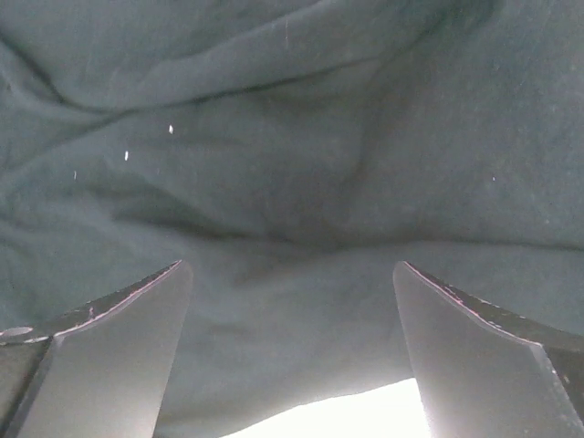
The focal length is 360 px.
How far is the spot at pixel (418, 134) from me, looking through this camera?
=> approx. 20.9 centimeters
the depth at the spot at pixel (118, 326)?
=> approx. 9.0 centimeters
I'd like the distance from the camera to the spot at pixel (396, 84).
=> approx. 21.3 centimeters
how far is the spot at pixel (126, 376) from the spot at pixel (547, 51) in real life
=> approx. 24.4 centimeters
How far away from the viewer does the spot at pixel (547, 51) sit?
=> approx. 19.1 centimeters
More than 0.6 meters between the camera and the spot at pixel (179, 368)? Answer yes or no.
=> no
